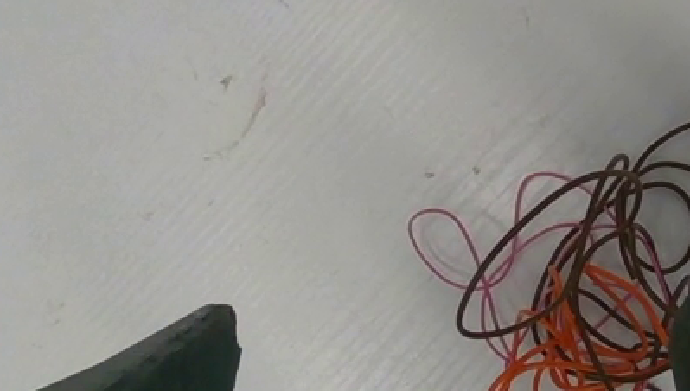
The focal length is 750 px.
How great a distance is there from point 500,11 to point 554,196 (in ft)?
0.221

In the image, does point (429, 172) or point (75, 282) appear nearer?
point (429, 172)

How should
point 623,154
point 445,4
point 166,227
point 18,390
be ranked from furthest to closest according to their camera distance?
point 18,390
point 166,227
point 445,4
point 623,154

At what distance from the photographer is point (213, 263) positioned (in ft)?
0.963

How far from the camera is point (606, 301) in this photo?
243 mm

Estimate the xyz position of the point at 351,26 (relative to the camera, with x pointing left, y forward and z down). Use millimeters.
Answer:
(-4, 277, -61)

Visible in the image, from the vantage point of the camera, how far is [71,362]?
31.4 cm

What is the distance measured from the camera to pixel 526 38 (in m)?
0.255

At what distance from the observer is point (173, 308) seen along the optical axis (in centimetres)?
29.9

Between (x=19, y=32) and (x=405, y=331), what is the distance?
197 mm

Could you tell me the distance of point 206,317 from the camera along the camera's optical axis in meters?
0.140

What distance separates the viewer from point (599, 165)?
246 millimetres

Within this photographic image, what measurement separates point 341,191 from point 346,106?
3.1cm

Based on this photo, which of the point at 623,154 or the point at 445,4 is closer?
the point at 623,154

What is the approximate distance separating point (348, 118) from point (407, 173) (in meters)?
0.030

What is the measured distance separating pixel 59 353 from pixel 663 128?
0.248 m

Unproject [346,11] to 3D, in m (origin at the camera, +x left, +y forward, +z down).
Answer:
(-0.002, 0.277, -0.067)

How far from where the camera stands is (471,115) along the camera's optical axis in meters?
0.261

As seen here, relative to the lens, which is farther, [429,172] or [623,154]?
[429,172]

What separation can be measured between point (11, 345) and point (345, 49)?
0.598ft

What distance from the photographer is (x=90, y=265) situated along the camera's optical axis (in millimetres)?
311

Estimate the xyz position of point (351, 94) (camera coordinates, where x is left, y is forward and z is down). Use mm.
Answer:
(-4, 276, -37)

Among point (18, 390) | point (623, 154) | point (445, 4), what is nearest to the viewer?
point (623, 154)
